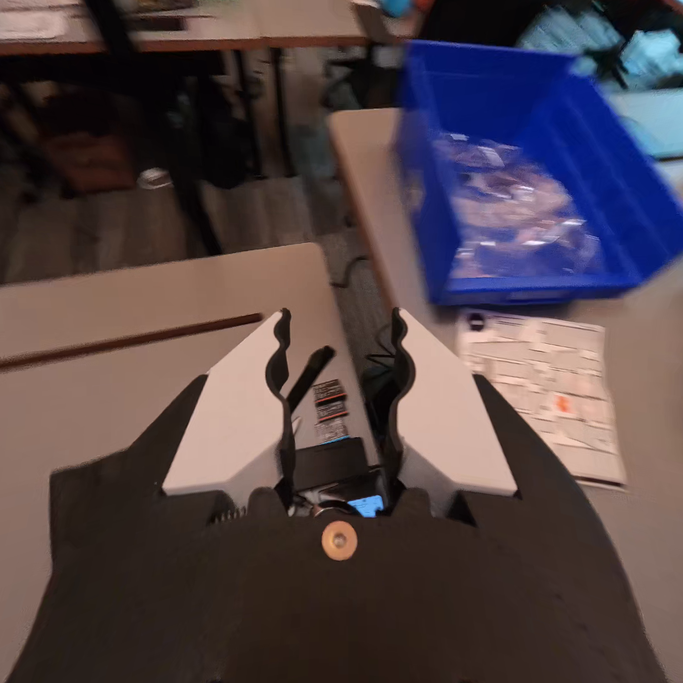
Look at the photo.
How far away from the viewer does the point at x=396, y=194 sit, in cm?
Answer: 36.9 cm, roughly.
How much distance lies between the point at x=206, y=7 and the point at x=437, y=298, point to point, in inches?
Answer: ~67.9 in
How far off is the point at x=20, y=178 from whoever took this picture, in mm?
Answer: The camera is 1584 mm from the point at x=20, y=178.
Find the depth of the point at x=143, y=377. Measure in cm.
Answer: The depth is 51.7 cm.
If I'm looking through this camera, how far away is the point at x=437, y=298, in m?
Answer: 0.276 m from the camera.
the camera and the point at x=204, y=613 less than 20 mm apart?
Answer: no
